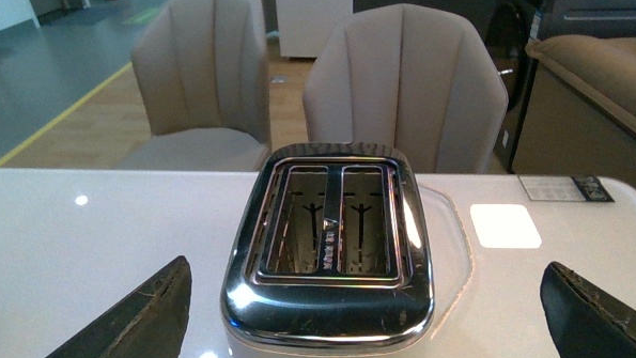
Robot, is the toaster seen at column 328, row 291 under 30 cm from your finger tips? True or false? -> True
